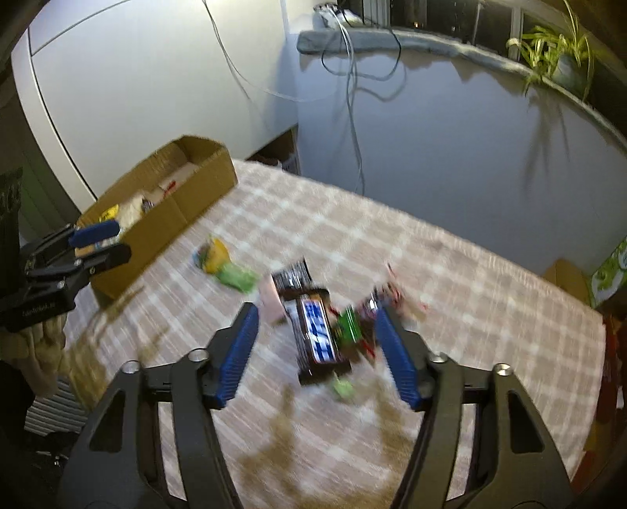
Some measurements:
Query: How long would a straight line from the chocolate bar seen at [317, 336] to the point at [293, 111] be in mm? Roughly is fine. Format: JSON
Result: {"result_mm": 706}
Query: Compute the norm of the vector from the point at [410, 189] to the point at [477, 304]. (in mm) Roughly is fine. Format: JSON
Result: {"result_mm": 536}
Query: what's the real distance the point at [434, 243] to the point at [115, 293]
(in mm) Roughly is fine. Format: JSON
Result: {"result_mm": 379}
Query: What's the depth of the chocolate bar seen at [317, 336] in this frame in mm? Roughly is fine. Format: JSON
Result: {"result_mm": 173}
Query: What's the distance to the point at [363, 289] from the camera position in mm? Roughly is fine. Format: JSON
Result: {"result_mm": 215}
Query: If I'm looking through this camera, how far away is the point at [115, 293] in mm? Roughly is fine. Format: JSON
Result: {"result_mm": 218}
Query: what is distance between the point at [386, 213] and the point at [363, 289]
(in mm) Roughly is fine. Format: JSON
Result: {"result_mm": 103}
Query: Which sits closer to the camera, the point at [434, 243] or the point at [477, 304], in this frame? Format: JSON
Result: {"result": "point at [477, 304]"}
